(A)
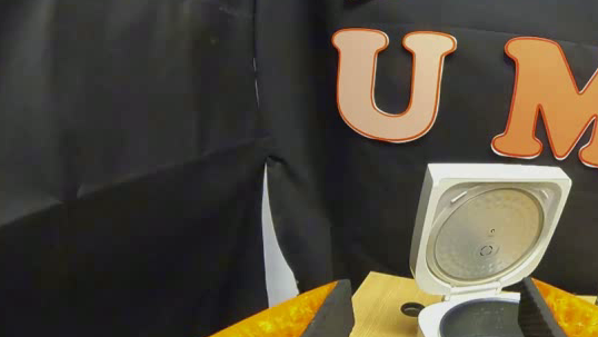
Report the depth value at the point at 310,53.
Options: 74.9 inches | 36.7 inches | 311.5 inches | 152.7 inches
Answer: 36.7 inches
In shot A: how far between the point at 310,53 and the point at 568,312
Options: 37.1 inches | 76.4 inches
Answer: 37.1 inches
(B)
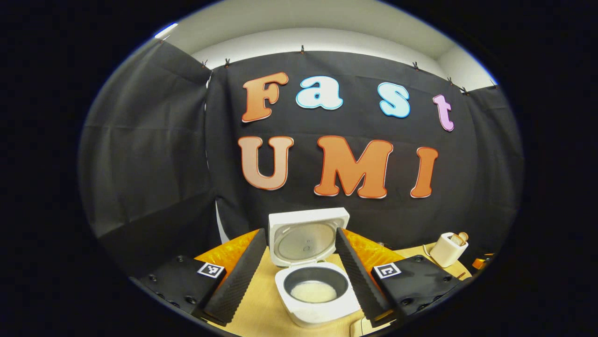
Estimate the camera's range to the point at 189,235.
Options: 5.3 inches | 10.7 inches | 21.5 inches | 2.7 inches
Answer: 21.5 inches
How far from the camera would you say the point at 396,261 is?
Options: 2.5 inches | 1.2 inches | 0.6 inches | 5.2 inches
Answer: 2.5 inches
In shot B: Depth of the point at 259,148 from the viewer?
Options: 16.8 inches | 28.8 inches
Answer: 28.8 inches
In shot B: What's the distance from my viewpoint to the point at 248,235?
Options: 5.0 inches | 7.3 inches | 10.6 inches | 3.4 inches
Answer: 5.0 inches
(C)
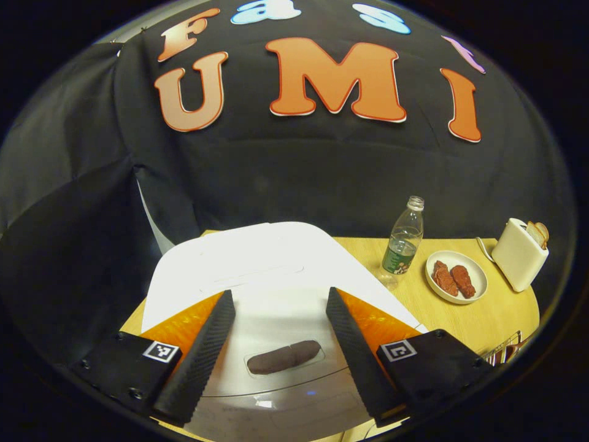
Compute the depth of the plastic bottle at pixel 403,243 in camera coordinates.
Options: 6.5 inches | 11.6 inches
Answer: 11.6 inches
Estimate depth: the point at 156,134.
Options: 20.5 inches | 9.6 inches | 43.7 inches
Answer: 20.5 inches
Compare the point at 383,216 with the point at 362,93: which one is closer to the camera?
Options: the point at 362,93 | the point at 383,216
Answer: the point at 362,93
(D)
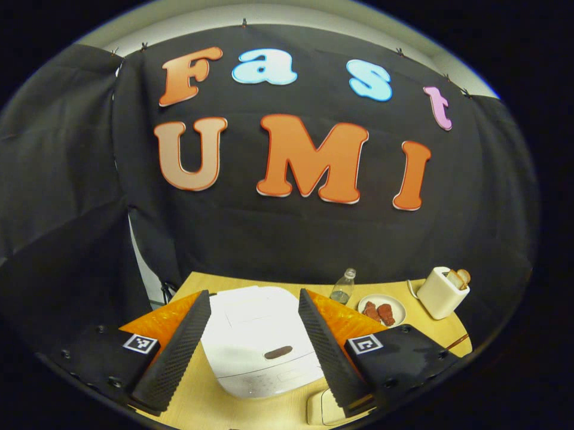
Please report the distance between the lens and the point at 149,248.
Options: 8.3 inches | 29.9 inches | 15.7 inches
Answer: 29.9 inches
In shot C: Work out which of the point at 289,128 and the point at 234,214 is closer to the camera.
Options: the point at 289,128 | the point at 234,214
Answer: the point at 289,128
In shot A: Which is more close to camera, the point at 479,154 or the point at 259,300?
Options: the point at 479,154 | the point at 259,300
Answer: the point at 479,154
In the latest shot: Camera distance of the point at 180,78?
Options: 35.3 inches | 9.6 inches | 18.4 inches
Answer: 18.4 inches
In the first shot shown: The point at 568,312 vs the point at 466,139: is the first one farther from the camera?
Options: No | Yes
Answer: No
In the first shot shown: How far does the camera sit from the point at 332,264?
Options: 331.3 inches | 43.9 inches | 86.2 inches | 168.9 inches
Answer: 43.9 inches
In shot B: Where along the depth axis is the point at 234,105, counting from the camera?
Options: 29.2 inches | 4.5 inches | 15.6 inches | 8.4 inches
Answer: 29.2 inches
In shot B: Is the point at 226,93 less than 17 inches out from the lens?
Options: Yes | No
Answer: No
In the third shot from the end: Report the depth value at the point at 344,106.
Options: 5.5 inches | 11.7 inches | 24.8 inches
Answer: 24.8 inches
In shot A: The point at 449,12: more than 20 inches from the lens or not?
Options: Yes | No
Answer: Yes
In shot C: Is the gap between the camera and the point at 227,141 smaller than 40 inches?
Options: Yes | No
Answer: Yes
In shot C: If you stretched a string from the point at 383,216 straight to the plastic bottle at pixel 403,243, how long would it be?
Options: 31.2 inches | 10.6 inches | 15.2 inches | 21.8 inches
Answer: 10.6 inches
